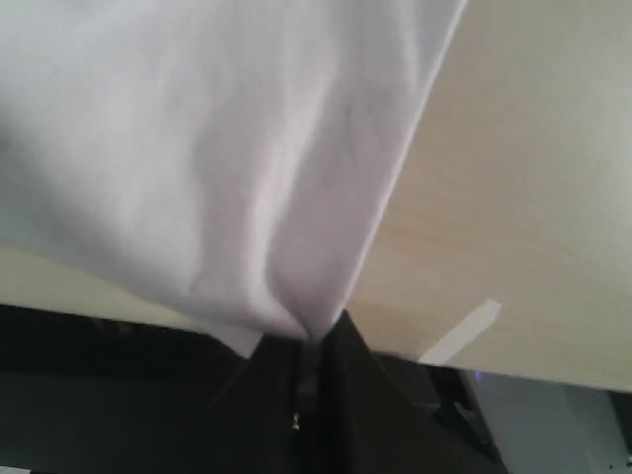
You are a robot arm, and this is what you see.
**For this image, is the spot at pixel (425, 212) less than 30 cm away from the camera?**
yes

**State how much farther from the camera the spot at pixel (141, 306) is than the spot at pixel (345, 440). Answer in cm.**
11.1 cm

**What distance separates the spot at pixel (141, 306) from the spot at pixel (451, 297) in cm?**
13.4 cm

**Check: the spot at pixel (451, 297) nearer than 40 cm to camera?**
yes

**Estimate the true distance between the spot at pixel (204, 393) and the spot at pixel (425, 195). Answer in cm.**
13.6 cm

